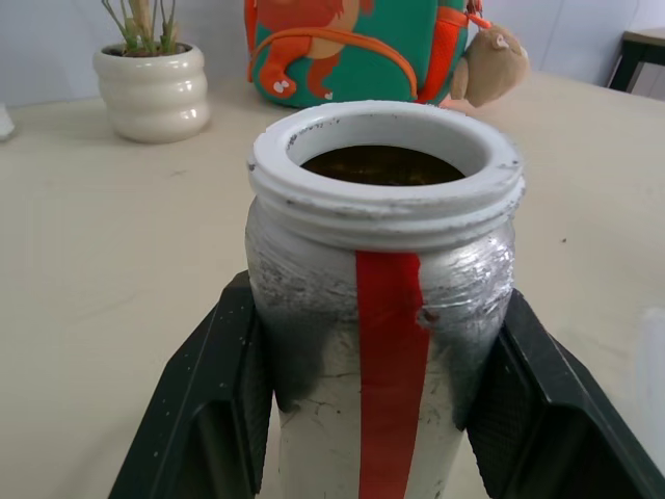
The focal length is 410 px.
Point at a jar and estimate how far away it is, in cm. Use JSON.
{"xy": [381, 283], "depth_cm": 5.6}
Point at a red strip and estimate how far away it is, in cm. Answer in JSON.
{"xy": [393, 342], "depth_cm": 5.9}
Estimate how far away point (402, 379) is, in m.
0.063
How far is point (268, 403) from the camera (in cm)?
7.9
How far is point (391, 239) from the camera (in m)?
0.054
